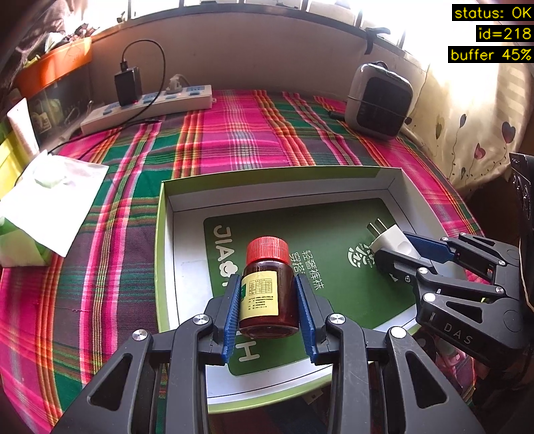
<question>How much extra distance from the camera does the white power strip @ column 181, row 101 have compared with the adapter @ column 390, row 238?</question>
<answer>12.2 cm</answer>
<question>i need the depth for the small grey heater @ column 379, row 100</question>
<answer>25.8 cm</answer>
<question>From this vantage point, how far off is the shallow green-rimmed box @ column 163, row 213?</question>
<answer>12.8 cm</answer>
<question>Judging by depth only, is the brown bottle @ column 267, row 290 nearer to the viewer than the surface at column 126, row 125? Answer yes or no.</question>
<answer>Yes</answer>
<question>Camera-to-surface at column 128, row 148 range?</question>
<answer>21.2 cm</answer>
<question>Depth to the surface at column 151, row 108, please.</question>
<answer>26.0 cm</answer>
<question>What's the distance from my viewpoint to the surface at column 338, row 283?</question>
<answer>14.2 cm</answer>
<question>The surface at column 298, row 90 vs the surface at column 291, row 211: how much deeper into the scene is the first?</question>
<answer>24.6 cm</answer>
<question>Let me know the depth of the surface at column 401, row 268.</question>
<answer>12.5 cm</answer>
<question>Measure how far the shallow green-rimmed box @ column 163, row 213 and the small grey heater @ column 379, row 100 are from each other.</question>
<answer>35.3 cm</answer>
